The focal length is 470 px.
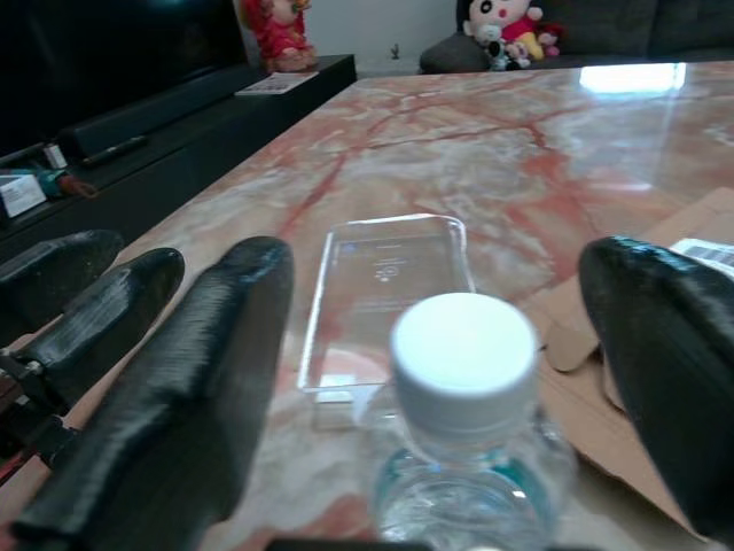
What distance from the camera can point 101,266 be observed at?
0.602 ft

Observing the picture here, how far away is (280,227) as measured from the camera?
41.9 centimetres

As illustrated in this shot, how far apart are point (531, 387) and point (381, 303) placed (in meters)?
0.226

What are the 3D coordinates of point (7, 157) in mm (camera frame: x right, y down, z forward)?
(-853, -269, 1098)

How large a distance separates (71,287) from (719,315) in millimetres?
187

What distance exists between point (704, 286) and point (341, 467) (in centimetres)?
17.8

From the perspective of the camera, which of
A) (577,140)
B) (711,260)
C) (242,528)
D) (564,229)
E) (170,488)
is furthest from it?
(577,140)

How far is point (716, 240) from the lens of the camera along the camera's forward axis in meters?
0.301

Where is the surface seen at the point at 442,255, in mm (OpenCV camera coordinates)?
(56, -11, 339)

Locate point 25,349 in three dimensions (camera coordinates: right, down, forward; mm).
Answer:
(-104, 24, 141)

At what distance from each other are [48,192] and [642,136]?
109.2cm

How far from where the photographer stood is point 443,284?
0.311m

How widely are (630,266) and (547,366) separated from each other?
16.1 centimetres

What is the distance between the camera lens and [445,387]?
76 millimetres

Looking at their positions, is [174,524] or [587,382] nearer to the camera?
[174,524]

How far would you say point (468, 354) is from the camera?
0.262 feet

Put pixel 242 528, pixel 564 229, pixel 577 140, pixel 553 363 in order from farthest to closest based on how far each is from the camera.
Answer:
pixel 577 140
pixel 564 229
pixel 553 363
pixel 242 528

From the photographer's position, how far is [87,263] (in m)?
0.175

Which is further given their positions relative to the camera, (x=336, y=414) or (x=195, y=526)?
(x=336, y=414)

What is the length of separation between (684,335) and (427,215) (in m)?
0.335

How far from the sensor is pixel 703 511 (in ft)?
0.227

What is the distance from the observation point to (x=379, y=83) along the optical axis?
83.4 centimetres
